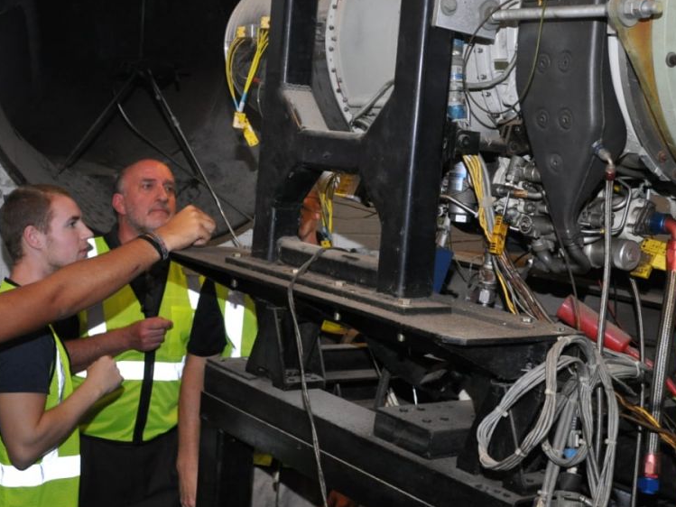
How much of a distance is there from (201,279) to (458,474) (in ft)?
6.44

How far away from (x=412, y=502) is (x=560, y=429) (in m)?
0.28

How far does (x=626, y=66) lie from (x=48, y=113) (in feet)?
8.55

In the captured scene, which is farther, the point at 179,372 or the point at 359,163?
the point at 179,372

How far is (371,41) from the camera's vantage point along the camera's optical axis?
1.82 metres

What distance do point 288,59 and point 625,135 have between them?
626 millimetres

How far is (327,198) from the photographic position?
217 cm

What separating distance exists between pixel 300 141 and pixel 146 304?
5.39 feet

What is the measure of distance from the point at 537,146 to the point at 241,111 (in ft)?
2.51

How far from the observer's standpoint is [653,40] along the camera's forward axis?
4.63 ft

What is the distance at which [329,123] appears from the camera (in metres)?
1.94

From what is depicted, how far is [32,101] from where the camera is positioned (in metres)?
3.66

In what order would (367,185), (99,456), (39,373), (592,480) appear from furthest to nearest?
(99,456), (39,373), (367,185), (592,480)

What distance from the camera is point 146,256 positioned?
2334mm

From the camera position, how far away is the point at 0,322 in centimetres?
238

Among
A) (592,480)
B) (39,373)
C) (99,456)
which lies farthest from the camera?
(99,456)

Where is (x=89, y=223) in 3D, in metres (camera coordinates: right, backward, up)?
(-0.82, -3.45, 0.10)

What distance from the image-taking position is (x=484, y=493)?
55.3 inches

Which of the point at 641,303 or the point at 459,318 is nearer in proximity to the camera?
the point at 459,318

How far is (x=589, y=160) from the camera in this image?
1.52 meters

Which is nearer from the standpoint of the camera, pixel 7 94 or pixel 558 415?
pixel 558 415

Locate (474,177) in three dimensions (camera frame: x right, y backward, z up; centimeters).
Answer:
(23, -174, 13)

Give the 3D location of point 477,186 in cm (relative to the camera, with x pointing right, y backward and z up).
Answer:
(24, -173, 11)
